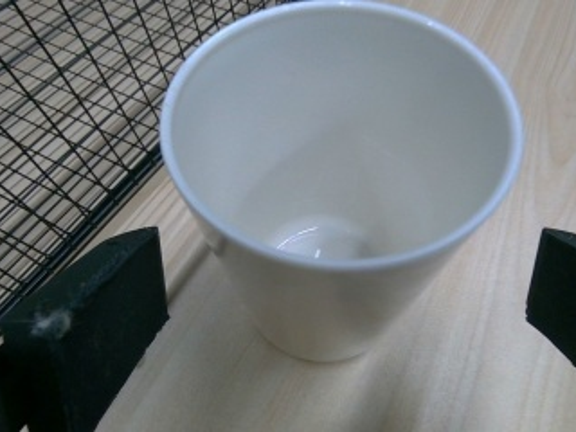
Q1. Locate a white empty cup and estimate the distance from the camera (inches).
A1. (339, 180), 6 inches

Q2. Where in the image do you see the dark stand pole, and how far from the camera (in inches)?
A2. I can't find the dark stand pole in this picture.

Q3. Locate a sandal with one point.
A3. I can't answer that: there isn't a sandal in the photo.

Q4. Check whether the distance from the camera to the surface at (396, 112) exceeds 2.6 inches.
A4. yes

